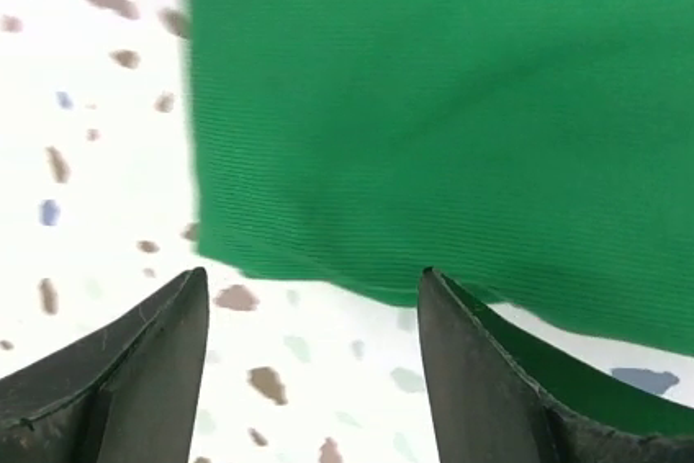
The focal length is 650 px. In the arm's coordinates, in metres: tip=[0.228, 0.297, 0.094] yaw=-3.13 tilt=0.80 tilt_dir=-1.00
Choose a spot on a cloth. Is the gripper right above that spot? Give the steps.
Cloth: at (509, 48)
Where the gripper would land: (384, 243)
Gap right in the image ≈ 0.031 m
Gap up in the image ≈ 0.055 m
Image right, in the arm's axes = (cos(yaw), sin(yaw)) = (cos(-3.13), sin(-3.13)) = (-1.000, -0.012)
Image up, in the arm's axes = (-sin(yaw), cos(yaw)) = (0.012, -1.000)
Move = gap right × image right + gap up × image up = 0.031 × (-1.000, -0.012) + 0.055 × (0.012, -1.000) = (-0.030, -0.055) m
New position = tip + move = (0.228, 0.297) + (-0.030, -0.055) = (0.198, 0.242) m
Distance to move = √((-0.030)² + (-0.055)²) = 0.063 m
Lined up (within 0.02 m)? 0.063 ≥ 0.02, so no
